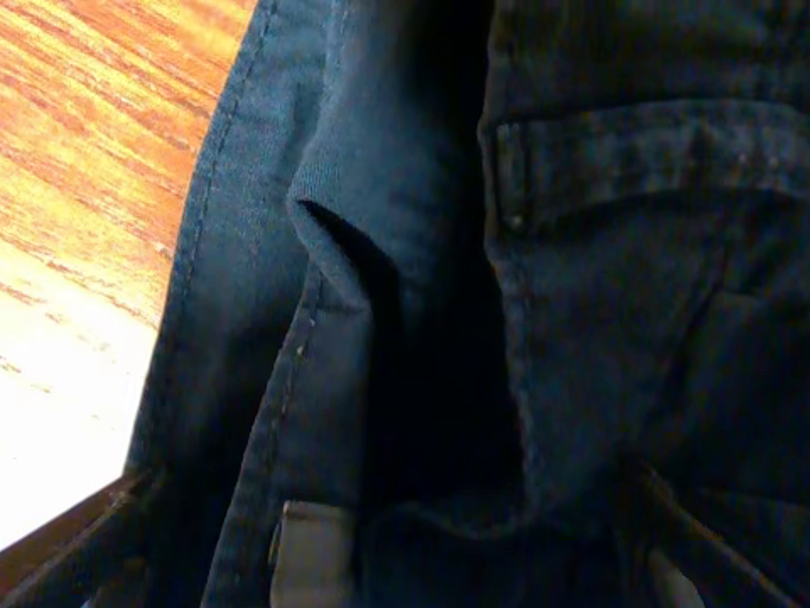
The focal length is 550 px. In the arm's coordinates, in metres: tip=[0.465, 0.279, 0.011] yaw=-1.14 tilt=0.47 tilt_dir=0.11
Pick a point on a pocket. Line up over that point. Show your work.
Pocket: pixel (648, 154)
Going straight down, the gripper lands at: (388, 502)
Gap right in the picture ≈ 0.047 m
Gap up in the picture ≈ 0.061 m
Picture right, in the arm's axes = (cos(yaw), sin(yaw)) = (cos(-1.14), sin(-1.14)) = (0.418, -0.909)
Picture up, in the arm's axes = (-sin(yaw), cos(yaw)) = (0.909, 0.418)
Move = gap right × picture right + gap up × picture up = 0.047 × (0.418, -0.909) + 0.061 × (0.909, 0.418) = (0.075, -0.017) m
Goal = tip + move = (0.465, 0.279) + (0.075, -0.017) = (0.540, 0.262) m
Distance to move = √(0.075² + (-0.017)²) = 0.077 m
Lined up before moving (within 0.02 m)? 0.077 ≥ 0.02, so no
